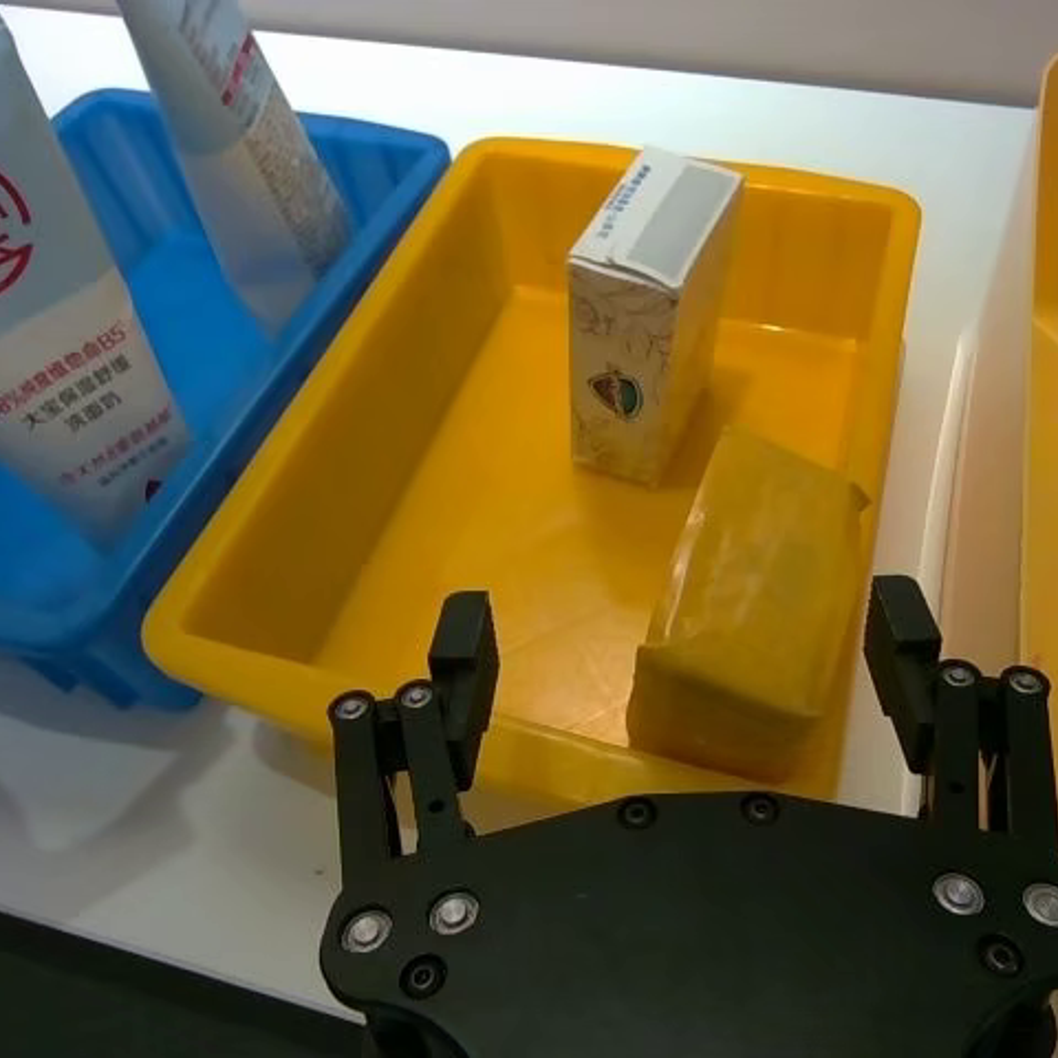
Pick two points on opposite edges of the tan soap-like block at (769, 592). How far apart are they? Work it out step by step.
True span ≈ 7.3 cm
Edges: (707, 765), (817, 462)
Span in the image = √((817 − 707)² + (765 − 462)²) = 322 px
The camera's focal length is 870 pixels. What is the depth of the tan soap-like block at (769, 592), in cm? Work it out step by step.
Depth = focal length × true span ÷ span in the image = 870 × 7.3 ÷ 322 = 19.7 cm
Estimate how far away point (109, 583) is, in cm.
23.0
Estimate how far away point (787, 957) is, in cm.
9.9
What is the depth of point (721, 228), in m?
0.268
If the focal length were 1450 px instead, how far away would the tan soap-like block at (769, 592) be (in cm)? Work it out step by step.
Depth = focal length × true span ÷ span in the image = 1450 × 7.3 ÷ 322 = 32.9 cm
